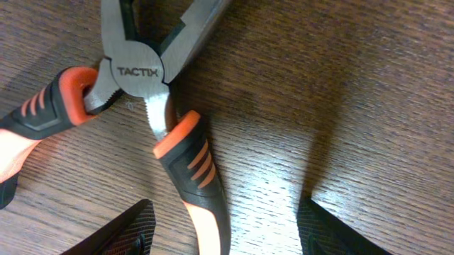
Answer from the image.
sideways move needed to align with the TACTIX pliers located at 138,71 in m? Just the number. Positive means right.
Answer:
-0.025
depth of the TACTIX pliers located at 138,71
[m] Just the number.
Answer:
0.068
I want to point straight at the TACTIX pliers located at 138,71. In my camera view, up or down?
Answer:
up
